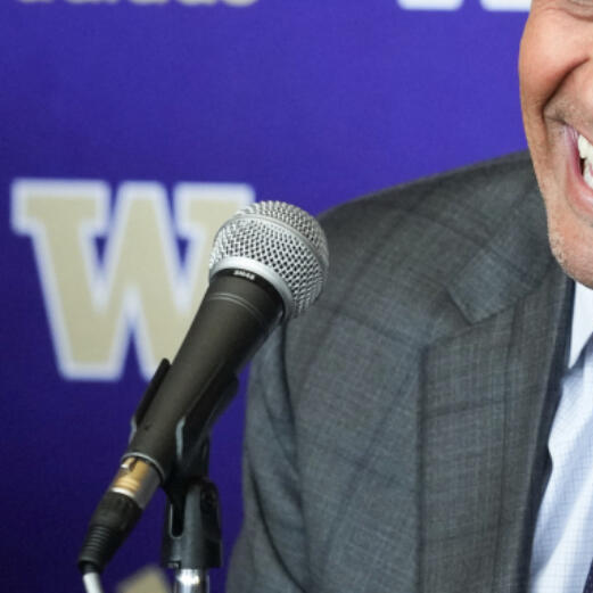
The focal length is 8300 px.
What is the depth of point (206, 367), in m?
3.397
